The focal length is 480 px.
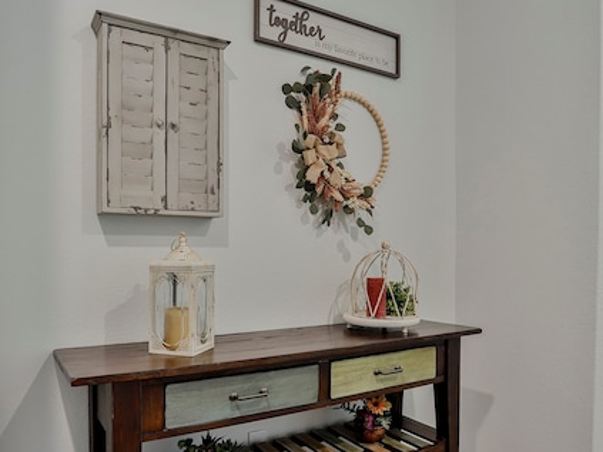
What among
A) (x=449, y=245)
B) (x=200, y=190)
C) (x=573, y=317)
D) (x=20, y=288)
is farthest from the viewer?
(x=449, y=245)

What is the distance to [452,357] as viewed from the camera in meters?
1.87

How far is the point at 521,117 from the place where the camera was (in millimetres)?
2257

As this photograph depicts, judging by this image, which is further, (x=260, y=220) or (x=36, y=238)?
(x=260, y=220)

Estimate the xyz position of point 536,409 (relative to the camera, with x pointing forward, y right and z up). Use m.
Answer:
(2.12, 1.01, -0.80)

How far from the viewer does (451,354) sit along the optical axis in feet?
6.11

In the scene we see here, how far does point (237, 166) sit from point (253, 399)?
848 millimetres

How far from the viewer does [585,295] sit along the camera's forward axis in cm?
199

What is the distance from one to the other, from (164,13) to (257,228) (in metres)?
0.81

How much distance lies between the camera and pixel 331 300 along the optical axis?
2014 mm

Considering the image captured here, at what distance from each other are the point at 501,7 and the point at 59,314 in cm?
229

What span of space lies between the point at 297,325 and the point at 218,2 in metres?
1.24

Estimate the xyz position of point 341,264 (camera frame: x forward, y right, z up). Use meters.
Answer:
(2.06, 0.17, -0.17)

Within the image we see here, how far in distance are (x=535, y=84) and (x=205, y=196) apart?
5.08ft

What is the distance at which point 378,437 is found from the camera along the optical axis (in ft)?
5.98

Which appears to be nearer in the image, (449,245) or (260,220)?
(260,220)

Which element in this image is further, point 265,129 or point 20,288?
point 265,129

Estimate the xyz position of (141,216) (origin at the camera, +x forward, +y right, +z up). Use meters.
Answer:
(1.54, -0.53, 0.03)

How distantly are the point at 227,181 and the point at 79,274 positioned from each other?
2.00 ft

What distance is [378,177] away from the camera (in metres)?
2.16

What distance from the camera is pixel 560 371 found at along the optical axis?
205 centimetres

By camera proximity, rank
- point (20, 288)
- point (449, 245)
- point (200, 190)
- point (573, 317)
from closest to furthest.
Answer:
point (20, 288), point (200, 190), point (573, 317), point (449, 245)

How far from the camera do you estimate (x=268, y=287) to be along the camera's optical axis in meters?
1.83
